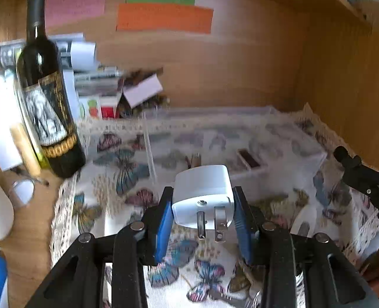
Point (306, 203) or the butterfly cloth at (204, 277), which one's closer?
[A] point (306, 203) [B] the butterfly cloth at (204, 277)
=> [B]
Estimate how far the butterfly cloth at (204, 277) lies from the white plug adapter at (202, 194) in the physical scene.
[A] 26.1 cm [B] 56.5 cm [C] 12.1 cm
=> [C]
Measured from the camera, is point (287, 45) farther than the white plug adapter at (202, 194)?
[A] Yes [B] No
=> [A]
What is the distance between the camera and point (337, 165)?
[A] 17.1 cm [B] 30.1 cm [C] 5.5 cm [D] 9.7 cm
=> [B]
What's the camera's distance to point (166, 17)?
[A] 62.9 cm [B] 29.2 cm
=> [B]
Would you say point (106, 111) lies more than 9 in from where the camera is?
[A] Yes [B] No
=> [A]
